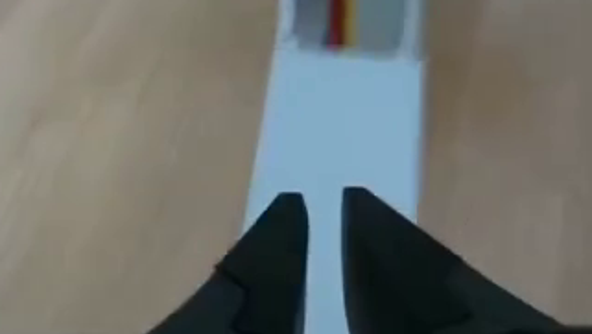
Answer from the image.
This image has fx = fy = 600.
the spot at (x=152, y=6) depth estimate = 278 mm.
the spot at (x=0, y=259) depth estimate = 223 mm.
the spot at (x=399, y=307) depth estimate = 72 mm.
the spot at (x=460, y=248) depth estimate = 222 mm.
